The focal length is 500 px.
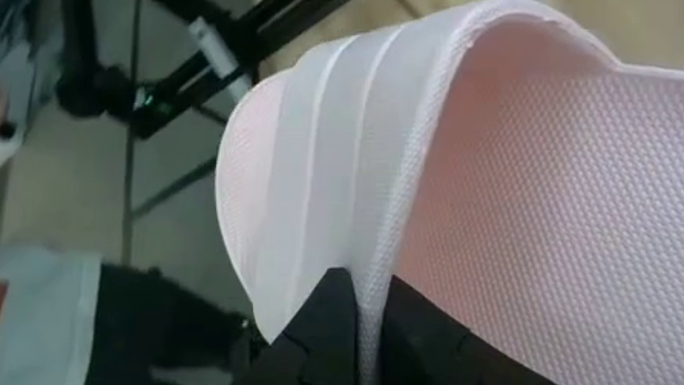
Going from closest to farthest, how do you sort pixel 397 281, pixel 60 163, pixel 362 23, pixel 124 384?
pixel 397 281 → pixel 362 23 → pixel 124 384 → pixel 60 163

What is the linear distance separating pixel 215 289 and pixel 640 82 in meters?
1.830

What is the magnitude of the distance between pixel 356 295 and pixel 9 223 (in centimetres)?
392.1

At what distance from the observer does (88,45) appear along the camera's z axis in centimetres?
72.5

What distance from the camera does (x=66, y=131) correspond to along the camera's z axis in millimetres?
3135

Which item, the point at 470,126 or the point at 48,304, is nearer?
the point at 470,126

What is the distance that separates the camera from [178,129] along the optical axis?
232.4 centimetres

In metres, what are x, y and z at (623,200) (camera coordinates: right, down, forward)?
(0.074, 0.002, 0.132)

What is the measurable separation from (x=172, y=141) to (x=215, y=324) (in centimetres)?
149.7

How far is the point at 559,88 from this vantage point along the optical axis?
13.7 centimetres

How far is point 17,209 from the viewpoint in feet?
10.708

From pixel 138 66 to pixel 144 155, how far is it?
770 millimetres

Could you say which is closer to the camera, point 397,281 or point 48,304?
point 397,281

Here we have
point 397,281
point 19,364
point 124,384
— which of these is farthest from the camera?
point 124,384

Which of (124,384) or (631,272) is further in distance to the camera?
(124,384)

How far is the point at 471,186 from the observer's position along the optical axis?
0.486 ft

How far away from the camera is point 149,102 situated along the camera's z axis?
2.666 feet

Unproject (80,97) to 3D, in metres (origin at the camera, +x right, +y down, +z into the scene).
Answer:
(-0.393, -0.143, 0.735)

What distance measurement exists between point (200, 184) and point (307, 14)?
1.532 metres

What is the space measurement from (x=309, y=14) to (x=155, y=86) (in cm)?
31.3

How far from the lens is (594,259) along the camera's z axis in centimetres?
13.3

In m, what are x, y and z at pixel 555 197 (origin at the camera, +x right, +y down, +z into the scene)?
(0.059, 0.001, 0.140)

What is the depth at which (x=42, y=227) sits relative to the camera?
9.619ft
